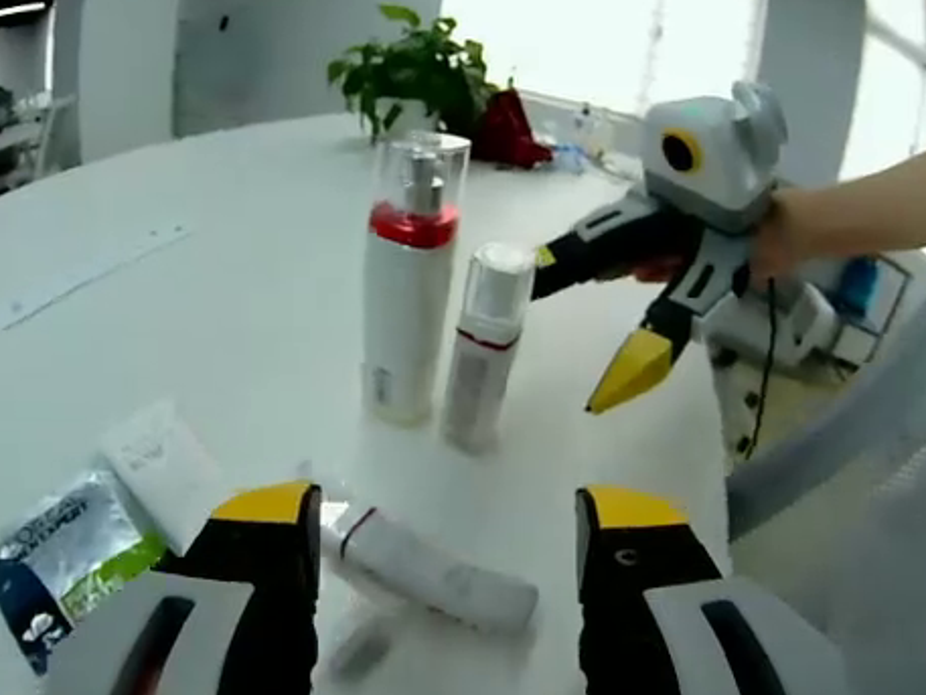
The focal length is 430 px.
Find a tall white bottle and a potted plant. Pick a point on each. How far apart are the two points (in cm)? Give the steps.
Tall white bottle: at (422, 167), depth ≈ 18.7 cm
Potted plant: at (426, 69), depth ≈ 81.0 cm
Gap across the image ≈ 41.3 cm
Depth gap = 81.0 - 18.7 = 62.3 cm
Total distance = sqrt(gap across the image^2 + depth gap^2) = sqrt(41.3^2 + 62.3^2) = 74.7 cm
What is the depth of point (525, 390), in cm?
30.3
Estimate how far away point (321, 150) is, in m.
0.89
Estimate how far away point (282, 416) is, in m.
0.24
